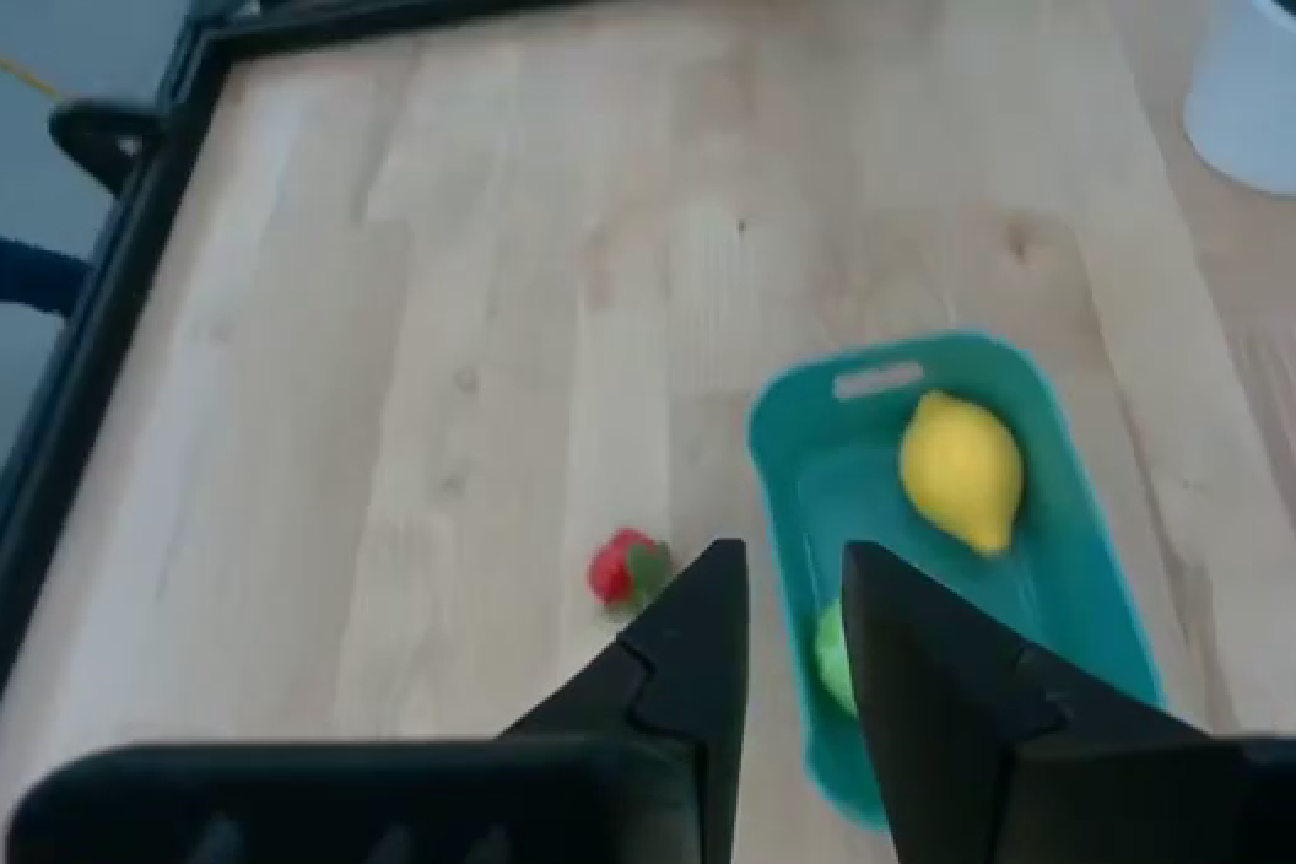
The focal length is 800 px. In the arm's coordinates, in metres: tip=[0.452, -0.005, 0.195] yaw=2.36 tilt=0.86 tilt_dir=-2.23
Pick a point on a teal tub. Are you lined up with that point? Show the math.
Teal tub: pixel (833, 411)
Going straight down, the gripper lands at: (837, 748)
Offset right in the picture: about 0.006 m
Offset up in the picture: about 0.123 m
Picture right, in the arm's axes = (cos(yaw), sin(yaw)) = (cos(2.36), sin(2.36)) = (-0.710, 0.704)
Picture up, in the arm's axes = (-sin(yaw), cos(yaw)) = (-0.704, -0.710)
Move = offset right * picture right + offset up * picture up = 0.006 * (-0.710, 0.704) + 0.123 * (-0.704, -0.710) = (-0.091, -0.083) m
Target = tip + move = (0.452, -0.005) + (-0.091, -0.083) = (0.361, -0.088) m
Length of the move = sqrt((-0.091)^2 + (-0.083)^2) = 0.123 m
Lined up (within 0.02 m)? 0.123 >= 0.02, so no
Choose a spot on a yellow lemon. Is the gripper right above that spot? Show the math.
Yellow lemon: pixel (958, 445)
Going straight down, the gripper lands at: (837, 748)
Offset right in the picture: about 0.050 m
Offset up in the picture: about 0.099 m
Picture right, in the arm's axes = (cos(yaw), sin(yaw)) = (cos(2.36), sin(2.36)) = (-0.710, 0.704)
Picture up, in the arm's axes = (-sin(yaw), cos(yaw)) = (-0.704, -0.710)
Move = offset right * picture right + offset up * picture up = 0.050 * (-0.710, 0.704) + 0.099 * (-0.704, -0.710) = (-0.105, -0.035) m
Target = tip + move = (0.452, -0.005) + (-0.105, -0.035) = (0.347, -0.040) m
Length of the move = sqrt((-0.105)^2 + (-0.035)^2) = 0.111 m
Lined up (within 0.02 m)? 0.111 >= 0.02, so no
